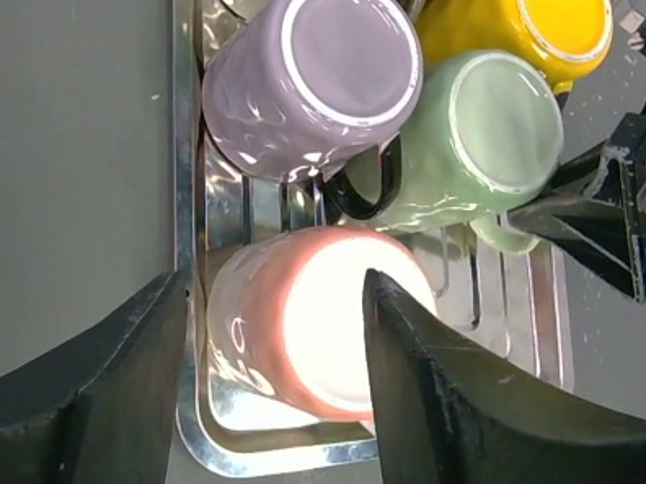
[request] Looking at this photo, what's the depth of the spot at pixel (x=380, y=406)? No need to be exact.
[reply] 0.13 m
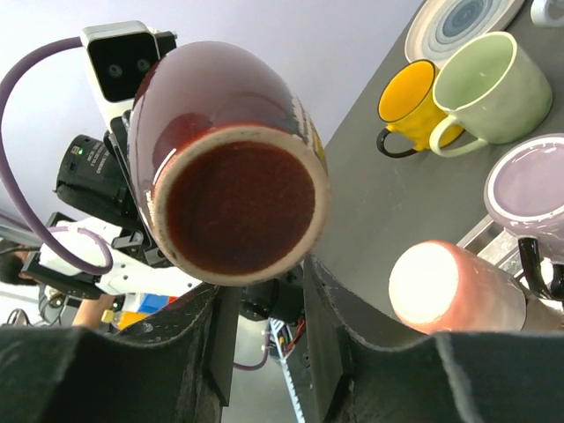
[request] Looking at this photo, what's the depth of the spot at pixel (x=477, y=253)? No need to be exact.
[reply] 0.36 m
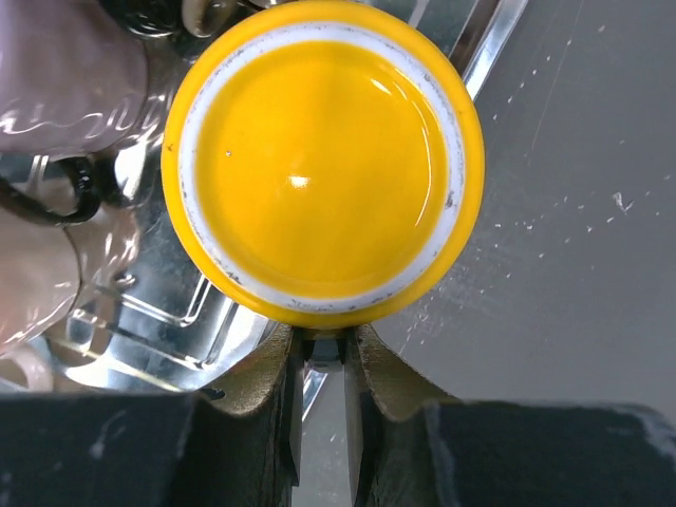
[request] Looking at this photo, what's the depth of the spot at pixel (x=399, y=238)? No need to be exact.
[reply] 0.10 m
